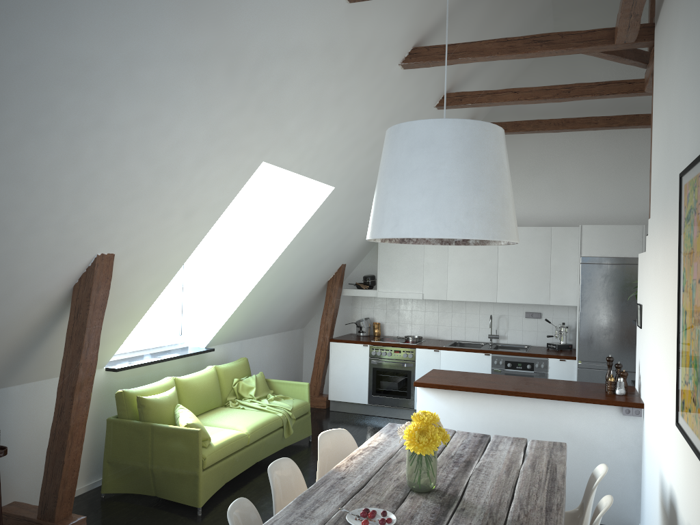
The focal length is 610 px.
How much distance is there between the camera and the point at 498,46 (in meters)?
4.67

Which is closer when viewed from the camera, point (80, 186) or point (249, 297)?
point (80, 186)

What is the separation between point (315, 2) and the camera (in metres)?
3.59

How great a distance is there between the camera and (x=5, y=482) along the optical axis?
13.4 ft

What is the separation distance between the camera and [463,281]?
24.2 ft

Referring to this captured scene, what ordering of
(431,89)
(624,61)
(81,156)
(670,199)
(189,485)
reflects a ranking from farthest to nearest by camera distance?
(431,89) → (624,61) → (189,485) → (670,199) → (81,156)

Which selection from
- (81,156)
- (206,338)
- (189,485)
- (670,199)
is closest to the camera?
(81,156)

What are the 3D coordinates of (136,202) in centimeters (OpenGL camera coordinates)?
(-130, 36, -369)

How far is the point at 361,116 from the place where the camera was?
513 centimetres

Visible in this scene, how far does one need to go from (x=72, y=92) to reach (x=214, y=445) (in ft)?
9.46

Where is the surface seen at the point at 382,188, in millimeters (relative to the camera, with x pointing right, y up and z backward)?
(143, 327, -2673)

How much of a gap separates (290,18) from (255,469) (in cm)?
379

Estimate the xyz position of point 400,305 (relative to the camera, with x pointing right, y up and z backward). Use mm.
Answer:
(681, -580, -8107)

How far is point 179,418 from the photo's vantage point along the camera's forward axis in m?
4.69

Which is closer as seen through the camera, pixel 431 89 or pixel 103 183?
pixel 103 183

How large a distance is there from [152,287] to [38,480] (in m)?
1.58

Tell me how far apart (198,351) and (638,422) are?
12.9 feet

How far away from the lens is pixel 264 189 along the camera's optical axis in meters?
6.07

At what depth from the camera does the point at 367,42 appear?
4.34 metres

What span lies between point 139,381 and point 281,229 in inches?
75.6

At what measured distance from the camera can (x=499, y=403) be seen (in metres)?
4.69

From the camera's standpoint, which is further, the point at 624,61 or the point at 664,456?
the point at 624,61

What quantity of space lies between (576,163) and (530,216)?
2.70 ft
